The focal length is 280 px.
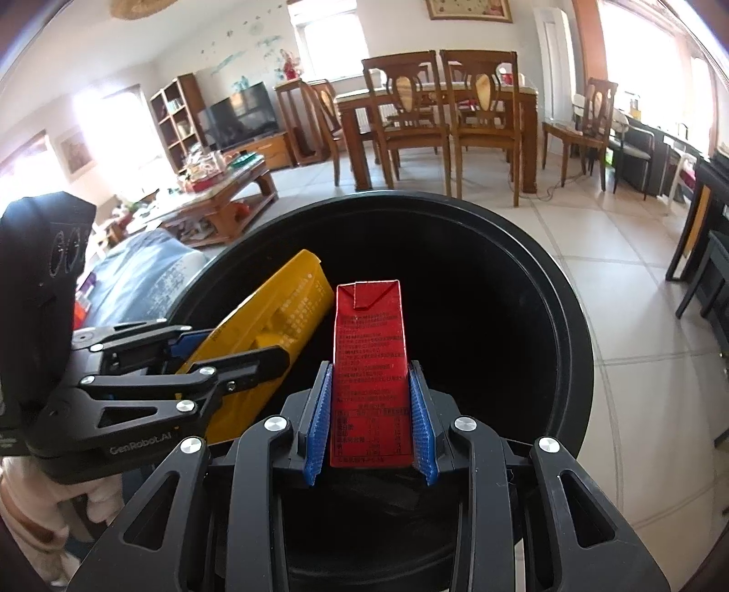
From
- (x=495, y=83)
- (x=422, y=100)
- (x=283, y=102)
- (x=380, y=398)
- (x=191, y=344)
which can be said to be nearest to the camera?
(x=380, y=398)

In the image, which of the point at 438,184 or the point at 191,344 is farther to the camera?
the point at 438,184

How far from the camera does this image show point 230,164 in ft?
6.418

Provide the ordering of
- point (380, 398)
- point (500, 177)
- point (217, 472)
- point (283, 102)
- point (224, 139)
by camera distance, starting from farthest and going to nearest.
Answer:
point (224, 139), point (283, 102), point (500, 177), point (380, 398), point (217, 472)

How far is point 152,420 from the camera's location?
83 mm

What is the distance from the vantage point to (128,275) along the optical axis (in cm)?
29.0

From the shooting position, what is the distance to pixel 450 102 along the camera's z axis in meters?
1.274

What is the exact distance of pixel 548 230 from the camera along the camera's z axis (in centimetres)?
137.1

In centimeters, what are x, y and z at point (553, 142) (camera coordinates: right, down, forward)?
(207.2, -179.7, 220.0)

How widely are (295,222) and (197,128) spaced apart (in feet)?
14.321

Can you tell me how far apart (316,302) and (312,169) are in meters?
3.085

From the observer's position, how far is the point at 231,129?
2956 mm

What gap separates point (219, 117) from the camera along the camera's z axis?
2838 mm

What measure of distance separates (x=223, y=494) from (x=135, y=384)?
0.074 m

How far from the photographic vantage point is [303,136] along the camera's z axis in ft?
9.908

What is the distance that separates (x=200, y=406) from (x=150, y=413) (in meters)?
0.026

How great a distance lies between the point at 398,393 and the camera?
0.121 metres

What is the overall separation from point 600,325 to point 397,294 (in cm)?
123.7

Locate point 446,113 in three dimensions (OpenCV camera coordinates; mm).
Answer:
(498, -1173, 1373)

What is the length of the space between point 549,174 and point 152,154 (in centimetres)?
513.3

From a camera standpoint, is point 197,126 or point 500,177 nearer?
point 500,177

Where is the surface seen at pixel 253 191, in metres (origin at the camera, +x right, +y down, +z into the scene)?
(-1.063, -1.092, 2.401)

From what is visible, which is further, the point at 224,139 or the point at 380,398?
the point at 224,139
